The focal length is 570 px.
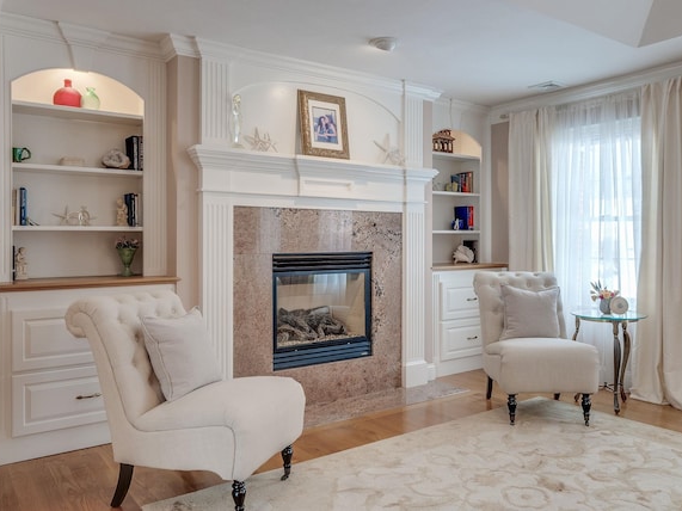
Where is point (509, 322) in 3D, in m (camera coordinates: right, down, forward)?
(1.18, 0.47, 3.96)

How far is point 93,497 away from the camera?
2.68m

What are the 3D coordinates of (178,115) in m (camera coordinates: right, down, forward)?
(-1.04, -0.90, 3.66)

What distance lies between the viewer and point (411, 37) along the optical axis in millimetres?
3615

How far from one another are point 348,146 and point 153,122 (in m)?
1.43

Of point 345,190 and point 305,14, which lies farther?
point 345,190

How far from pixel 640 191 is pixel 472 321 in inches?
71.0

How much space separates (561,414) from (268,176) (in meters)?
2.58

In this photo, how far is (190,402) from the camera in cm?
244

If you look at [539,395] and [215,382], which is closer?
[215,382]

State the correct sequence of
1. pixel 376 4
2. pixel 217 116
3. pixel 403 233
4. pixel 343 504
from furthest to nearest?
1. pixel 403 233
2. pixel 217 116
3. pixel 376 4
4. pixel 343 504

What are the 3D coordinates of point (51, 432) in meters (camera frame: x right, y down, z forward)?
(-1.63, 1.00, 3.22)

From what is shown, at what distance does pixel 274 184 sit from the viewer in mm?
3958

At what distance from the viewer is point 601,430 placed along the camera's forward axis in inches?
138

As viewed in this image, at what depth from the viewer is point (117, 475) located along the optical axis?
293 cm

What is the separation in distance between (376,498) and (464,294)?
112 inches

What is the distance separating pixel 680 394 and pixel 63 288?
4.13m

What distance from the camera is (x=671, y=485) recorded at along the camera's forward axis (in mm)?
2721

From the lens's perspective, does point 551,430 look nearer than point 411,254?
Yes

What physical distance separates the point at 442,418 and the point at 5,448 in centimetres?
260

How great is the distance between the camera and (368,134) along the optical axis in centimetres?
452

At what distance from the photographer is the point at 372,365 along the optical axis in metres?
4.50

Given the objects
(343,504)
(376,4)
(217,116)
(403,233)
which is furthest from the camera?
(403,233)
